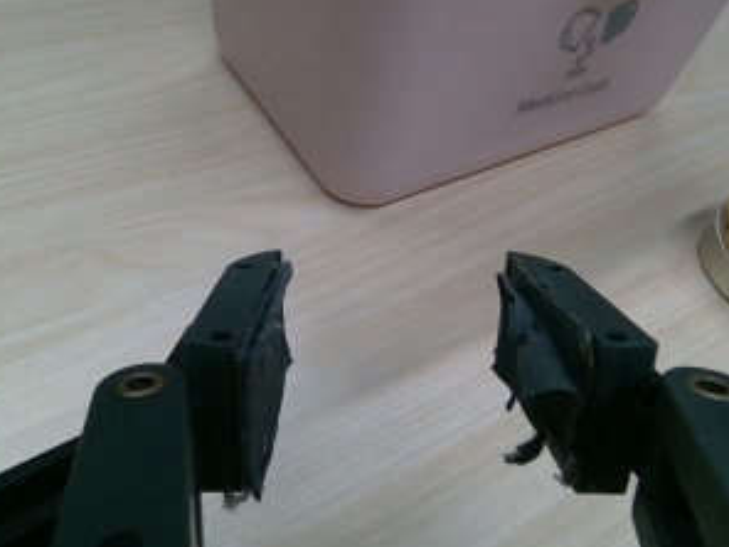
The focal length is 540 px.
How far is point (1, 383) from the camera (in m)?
0.156
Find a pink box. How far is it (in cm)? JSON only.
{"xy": [419, 75], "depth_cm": 17.2}
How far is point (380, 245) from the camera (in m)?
0.207
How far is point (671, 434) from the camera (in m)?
0.064
